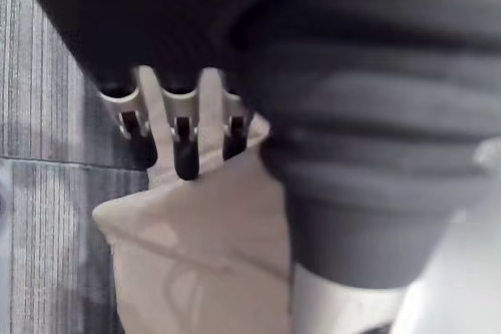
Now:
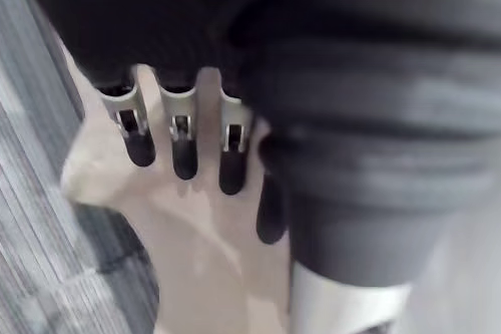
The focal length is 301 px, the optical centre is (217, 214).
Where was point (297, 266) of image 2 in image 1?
on the gripper
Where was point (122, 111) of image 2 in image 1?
on the gripper
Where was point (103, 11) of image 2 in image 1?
on the gripper
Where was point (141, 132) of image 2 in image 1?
on the gripper
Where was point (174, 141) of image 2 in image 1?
on the gripper
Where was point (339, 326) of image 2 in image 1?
on the gripper
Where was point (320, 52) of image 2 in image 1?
on the gripper
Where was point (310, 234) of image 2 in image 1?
on the gripper
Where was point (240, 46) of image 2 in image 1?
on the gripper
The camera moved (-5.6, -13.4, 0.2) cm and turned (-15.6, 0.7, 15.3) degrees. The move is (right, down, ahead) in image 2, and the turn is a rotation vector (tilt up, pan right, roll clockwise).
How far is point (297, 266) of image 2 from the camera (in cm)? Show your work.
Match in image 1: it moves with the camera, so can't triangulate
Estimated depth ≈ 7.2 cm
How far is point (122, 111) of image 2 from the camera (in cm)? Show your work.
Match in image 1: it moves with the camera, so can't triangulate
Estimated depth ≈ 13.1 cm
